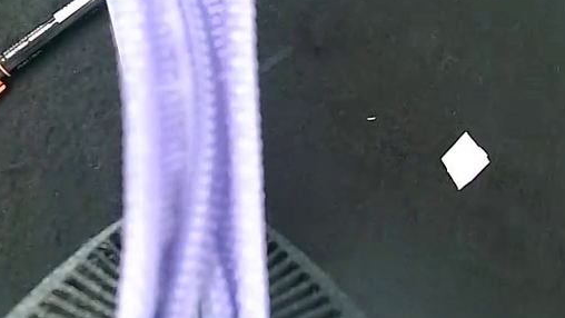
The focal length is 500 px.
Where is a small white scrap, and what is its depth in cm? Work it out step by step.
Pixel: (465, 159)
Edge pixels: (450, 173), (479, 146)
Apparent size = √((479 − 450)² + (173 − 146)²) = 40 px
Actual size ≈ 2.1 cm
Distance from the camera = focal length × actual size / apparent size = 500 × 2.1 / 40 = 26.2 cm
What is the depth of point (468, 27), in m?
0.265
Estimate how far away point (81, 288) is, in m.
0.098
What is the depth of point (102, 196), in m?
0.251
